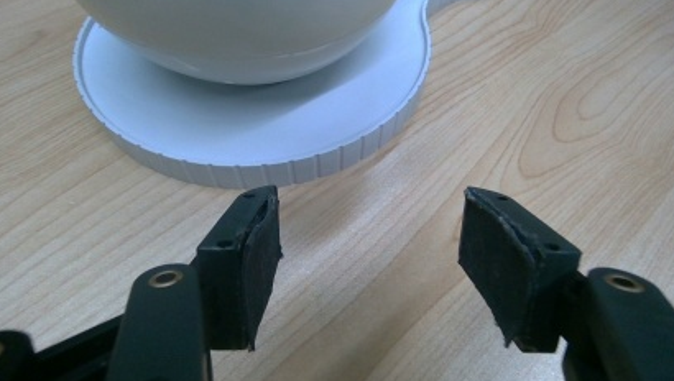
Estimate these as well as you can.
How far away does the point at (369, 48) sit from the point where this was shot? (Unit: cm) 17.3 cm
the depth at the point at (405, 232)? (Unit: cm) 13.8 cm
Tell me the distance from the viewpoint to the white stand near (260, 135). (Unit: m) 0.144 m
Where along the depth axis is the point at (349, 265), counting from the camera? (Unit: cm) 13.0 cm
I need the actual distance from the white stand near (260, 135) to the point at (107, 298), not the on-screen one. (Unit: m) 0.079 m
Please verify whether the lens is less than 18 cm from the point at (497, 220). Yes
